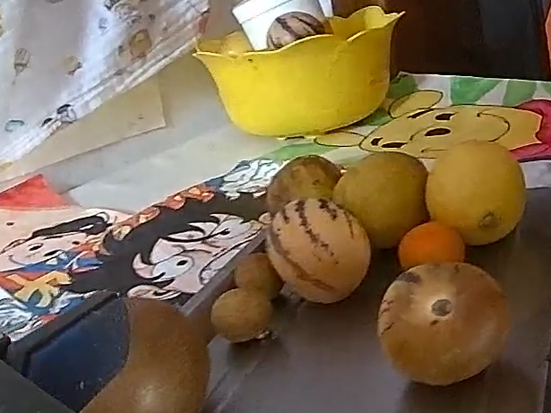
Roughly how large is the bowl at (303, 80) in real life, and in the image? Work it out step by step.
Actual span ≈ 16.8 cm
Edge pixels: (218, 94), (391, 61)
Apparent span = √((391 - 218)² + (94 - 61)²) = 176 px
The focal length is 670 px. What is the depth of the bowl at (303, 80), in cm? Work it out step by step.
Distance from the camera = focal length · actual span / apparent span = 670 · 16.8 / 176 = 64.0 cm
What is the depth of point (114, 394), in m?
0.229
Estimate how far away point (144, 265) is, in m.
0.417
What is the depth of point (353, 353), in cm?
28.3
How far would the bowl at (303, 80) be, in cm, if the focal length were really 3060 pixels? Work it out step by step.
Distance from the camera = focal length · actual span / apparent span = 3060 · 16.8 / 176 = 292.1 cm
